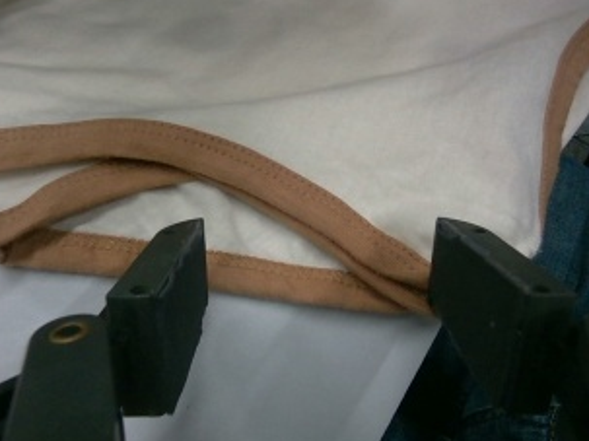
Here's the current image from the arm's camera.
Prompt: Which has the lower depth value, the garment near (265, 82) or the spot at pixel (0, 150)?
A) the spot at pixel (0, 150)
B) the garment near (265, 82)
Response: A)

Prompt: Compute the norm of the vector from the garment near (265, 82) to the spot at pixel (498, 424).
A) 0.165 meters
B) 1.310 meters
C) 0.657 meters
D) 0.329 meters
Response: A)

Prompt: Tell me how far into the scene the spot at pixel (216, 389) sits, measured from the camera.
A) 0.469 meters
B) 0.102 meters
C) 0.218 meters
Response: B)

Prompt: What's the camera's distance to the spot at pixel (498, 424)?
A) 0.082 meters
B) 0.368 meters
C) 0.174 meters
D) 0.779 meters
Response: C)

